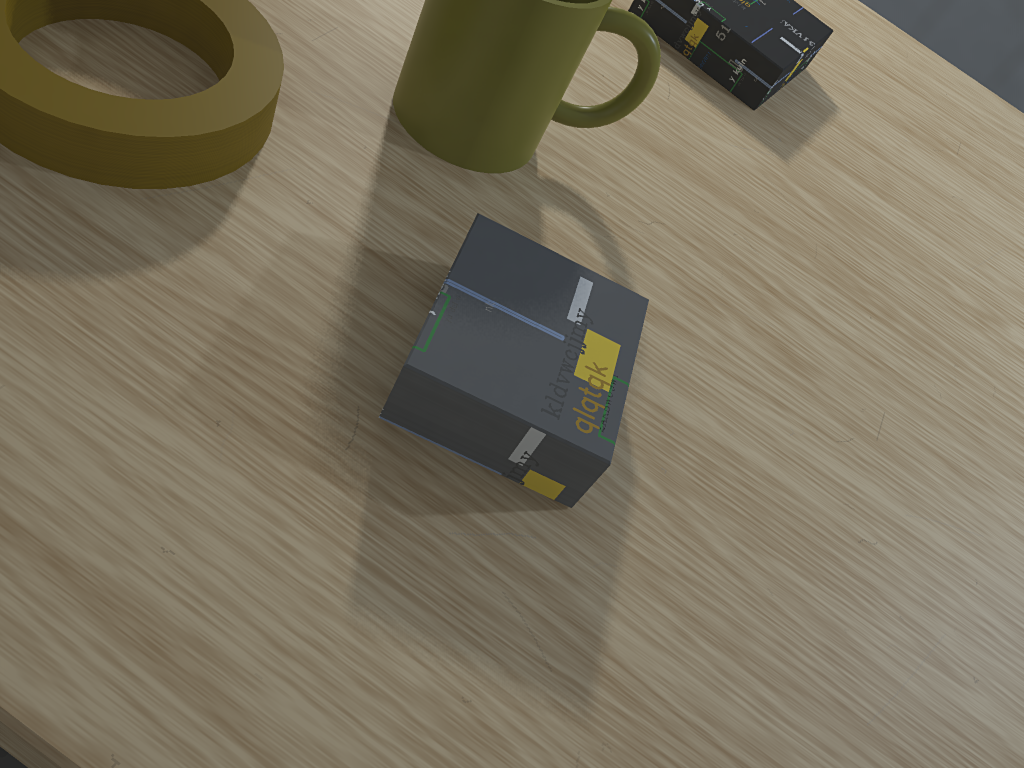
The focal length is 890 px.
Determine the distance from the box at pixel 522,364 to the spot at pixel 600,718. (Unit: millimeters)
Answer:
111 mm
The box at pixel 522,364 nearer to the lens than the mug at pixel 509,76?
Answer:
Yep
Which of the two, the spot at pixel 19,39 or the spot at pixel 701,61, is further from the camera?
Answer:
The spot at pixel 701,61
